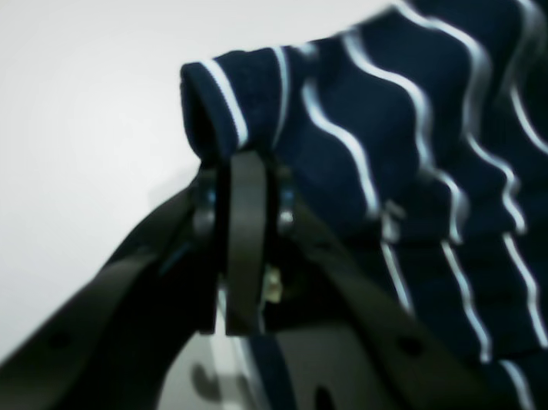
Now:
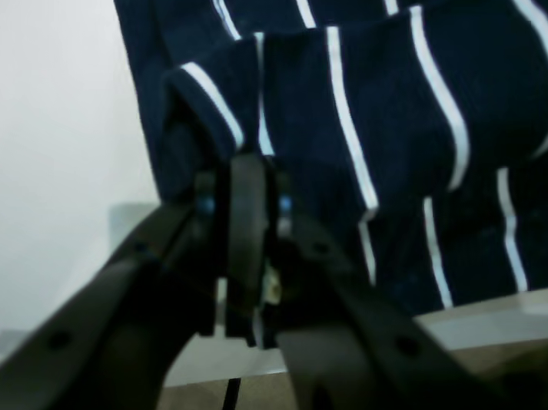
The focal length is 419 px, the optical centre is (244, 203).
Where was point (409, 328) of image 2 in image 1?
on the gripper
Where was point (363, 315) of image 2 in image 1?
on the gripper
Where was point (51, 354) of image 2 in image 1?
on the gripper
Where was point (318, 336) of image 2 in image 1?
on the gripper
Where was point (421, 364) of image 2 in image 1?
on the gripper
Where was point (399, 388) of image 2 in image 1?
on the gripper
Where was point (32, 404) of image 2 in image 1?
on the gripper
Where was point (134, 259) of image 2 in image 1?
on the gripper
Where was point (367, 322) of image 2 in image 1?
on the gripper
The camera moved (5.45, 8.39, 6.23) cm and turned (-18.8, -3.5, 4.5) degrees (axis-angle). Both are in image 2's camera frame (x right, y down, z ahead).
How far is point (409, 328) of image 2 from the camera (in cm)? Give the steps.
Match in image 1: it moves with the camera, so can't triangulate
Estimated depth ≈ 6.7 cm
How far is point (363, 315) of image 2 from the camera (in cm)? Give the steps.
Match in image 1: it moves with the camera, so can't triangulate
Estimated depth ≈ 6.9 cm
